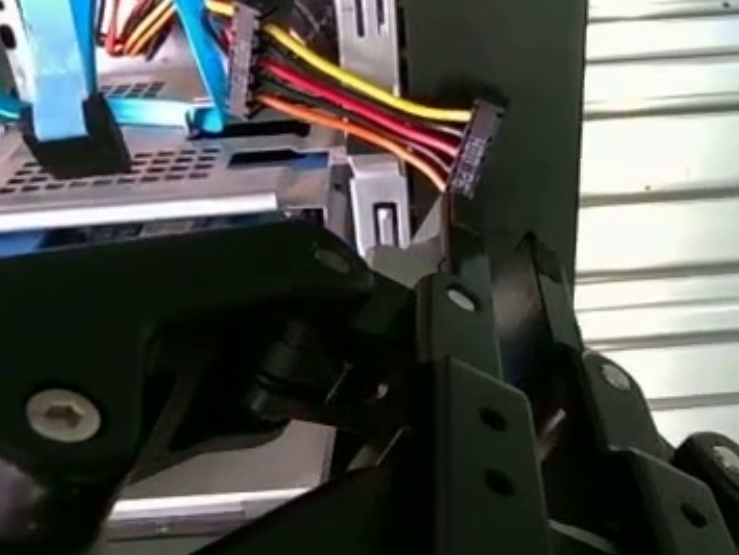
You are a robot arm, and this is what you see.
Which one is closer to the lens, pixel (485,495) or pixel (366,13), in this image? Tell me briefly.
Looks like pixel (485,495).
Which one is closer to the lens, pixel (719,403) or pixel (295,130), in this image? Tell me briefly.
Looks like pixel (295,130).
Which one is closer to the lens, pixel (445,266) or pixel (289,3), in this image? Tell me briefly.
Looks like pixel (445,266).
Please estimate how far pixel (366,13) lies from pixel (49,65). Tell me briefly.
Around 2.4 inches, point to point.
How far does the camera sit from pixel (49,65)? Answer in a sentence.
Pixel (49,65) sits about 5.3 inches away.
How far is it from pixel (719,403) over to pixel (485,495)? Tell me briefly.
Just about 15.2 inches.
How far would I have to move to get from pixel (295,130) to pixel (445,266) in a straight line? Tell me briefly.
Close to 5.1 inches.
